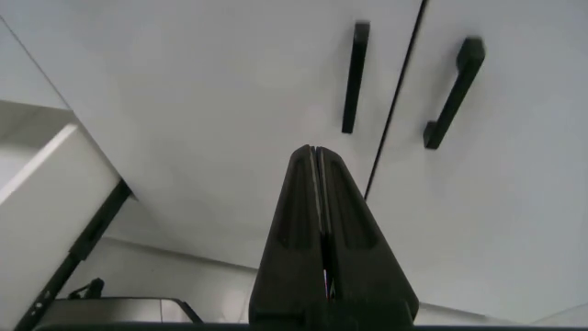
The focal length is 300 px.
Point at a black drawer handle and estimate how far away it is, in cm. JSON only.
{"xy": [472, 53], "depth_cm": 21.9}
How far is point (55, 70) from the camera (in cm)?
32.4
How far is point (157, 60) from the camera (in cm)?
28.9
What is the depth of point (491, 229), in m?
0.412
